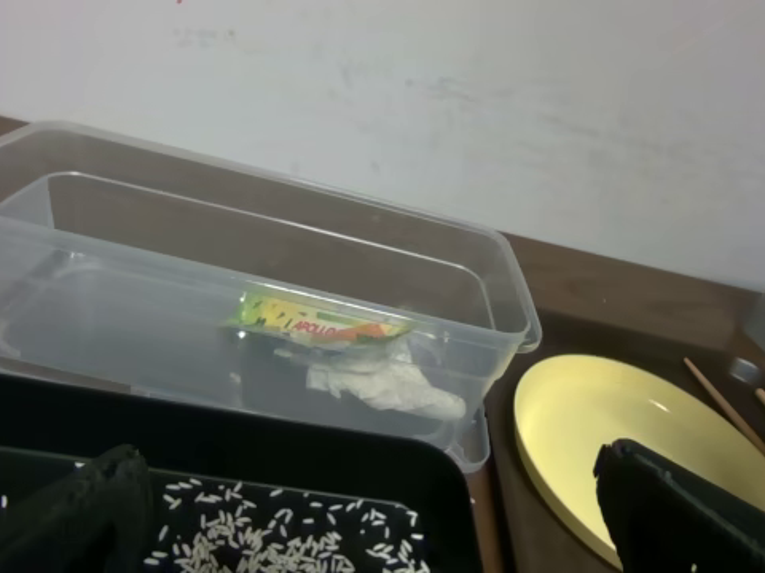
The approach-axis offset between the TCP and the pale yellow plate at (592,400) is 239 millimetres.
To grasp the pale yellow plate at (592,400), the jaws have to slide right.
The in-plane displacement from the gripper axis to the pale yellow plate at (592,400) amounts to 166 millimetres right and 174 millimetres down.
